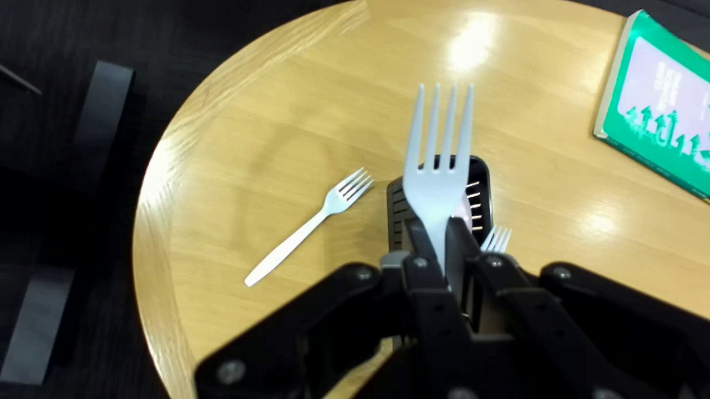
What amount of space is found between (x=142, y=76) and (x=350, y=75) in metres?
0.702

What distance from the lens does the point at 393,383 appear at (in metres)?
0.083

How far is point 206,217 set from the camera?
1.309ft

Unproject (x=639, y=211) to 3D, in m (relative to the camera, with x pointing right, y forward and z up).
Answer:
(0.387, 0.560, -0.015)

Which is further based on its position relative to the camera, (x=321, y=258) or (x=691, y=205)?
(x=691, y=205)

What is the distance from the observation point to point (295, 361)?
88mm

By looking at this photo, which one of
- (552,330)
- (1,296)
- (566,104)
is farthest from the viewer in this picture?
(1,296)

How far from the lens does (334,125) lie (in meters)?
0.452

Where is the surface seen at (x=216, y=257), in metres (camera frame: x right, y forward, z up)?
(-0.139, 0.397, -0.055)

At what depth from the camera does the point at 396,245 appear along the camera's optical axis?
1.382 ft

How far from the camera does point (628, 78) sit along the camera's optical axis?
56.7cm

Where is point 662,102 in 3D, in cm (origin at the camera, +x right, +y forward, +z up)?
(43.2, 57.9, 13.9)

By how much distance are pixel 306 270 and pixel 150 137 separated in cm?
69.2

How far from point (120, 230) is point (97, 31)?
0.468 metres

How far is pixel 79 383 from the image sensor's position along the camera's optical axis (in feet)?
2.620

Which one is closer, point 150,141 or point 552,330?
point 552,330

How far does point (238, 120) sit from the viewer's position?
0.421 meters

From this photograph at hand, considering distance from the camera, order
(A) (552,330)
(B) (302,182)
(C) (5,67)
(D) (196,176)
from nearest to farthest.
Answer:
(A) (552,330), (D) (196,176), (B) (302,182), (C) (5,67)

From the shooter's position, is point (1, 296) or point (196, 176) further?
point (1, 296)

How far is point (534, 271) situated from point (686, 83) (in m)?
0.380

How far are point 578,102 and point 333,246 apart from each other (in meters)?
0.392

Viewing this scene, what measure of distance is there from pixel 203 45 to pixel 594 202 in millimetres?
908

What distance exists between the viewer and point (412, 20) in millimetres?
496
